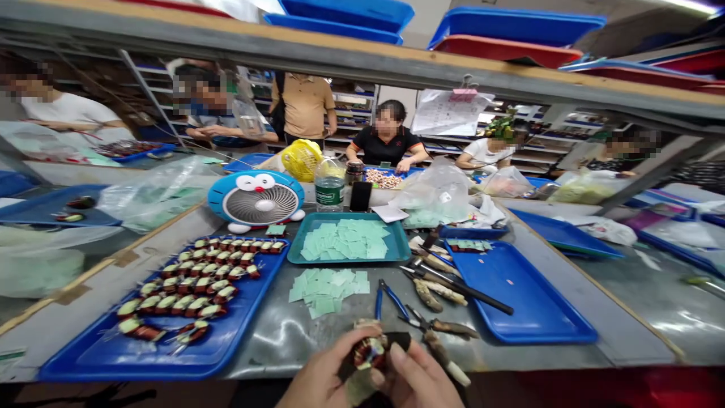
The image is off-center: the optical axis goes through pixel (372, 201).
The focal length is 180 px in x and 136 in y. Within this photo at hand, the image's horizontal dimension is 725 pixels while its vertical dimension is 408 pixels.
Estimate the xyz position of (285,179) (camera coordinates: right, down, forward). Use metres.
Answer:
(-0.256, -0.086, 0.530)

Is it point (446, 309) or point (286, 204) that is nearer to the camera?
point (446, 309)

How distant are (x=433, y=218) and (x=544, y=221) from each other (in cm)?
63.3

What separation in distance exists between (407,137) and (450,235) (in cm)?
97.5

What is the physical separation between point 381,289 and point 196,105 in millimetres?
1499

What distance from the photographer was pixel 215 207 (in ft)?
1.536

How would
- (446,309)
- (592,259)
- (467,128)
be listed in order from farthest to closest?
(592,259), (446,309), (467,128)

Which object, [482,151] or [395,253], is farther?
[482,151]

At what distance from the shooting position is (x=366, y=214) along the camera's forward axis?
2.218 feet

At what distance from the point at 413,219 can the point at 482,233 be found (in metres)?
0.268

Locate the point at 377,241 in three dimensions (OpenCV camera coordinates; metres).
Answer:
(0.019, 0.168, 0.576)

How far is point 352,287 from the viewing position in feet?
1.446

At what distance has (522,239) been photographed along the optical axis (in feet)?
1.996

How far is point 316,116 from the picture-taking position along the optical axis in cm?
151.6

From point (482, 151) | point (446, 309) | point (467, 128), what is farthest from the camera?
point (482, 151)

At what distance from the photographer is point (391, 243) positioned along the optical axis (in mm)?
577

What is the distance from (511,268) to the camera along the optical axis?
22.26 inches

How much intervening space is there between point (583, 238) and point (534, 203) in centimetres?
26.1

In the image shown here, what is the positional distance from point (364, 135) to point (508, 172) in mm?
933

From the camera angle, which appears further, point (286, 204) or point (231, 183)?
point (286, 204)

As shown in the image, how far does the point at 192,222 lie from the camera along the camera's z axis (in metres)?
0.490

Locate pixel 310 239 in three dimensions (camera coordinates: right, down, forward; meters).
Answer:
(-0.190, 0.155, 0.557)

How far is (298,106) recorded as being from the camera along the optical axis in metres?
1.401
